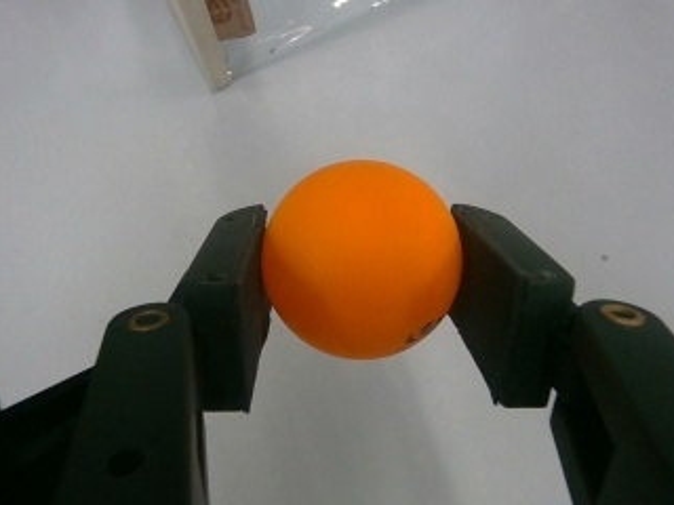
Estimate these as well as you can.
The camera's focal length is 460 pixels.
- Could you estimate how much farther the spot at pixel [411, 287] is from the camera than the spot at pixel [171, 381], in cm?
= 2.8
- camera to the orange ball at [363, 257] longer than camera to the spot at pixel [460, 200]?
= No.
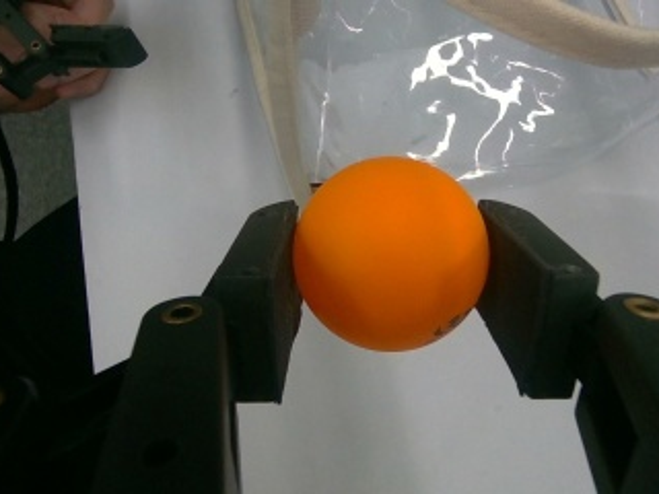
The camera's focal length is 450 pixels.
- camera to the bag at [495, 93] longer than camera to the spot at pixel [11, 227]?
= No.
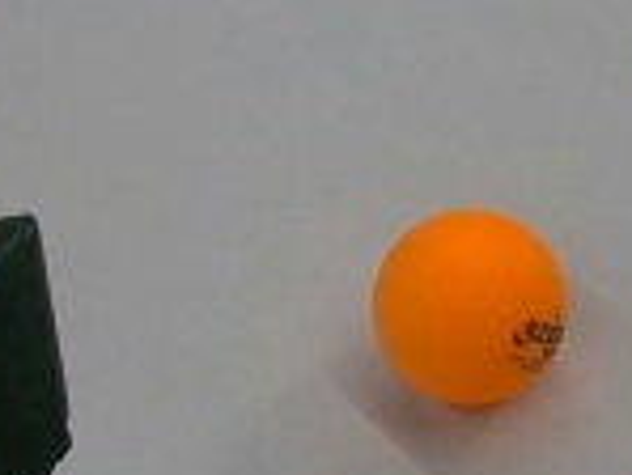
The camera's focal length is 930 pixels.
- camera to the orange ping-pong ball at [468, 307] longer than camera to the spot at pixel [74, 315]?
= No.
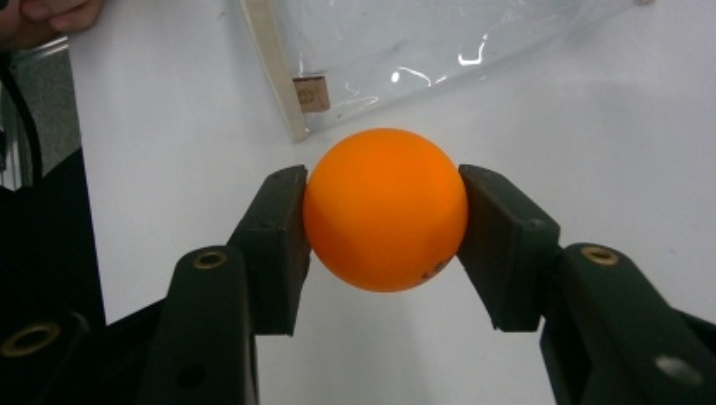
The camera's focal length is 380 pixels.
- camera to the spot at pixel [229, 94] longer than camera to the orange ball at [384, 208]?
= Yes.
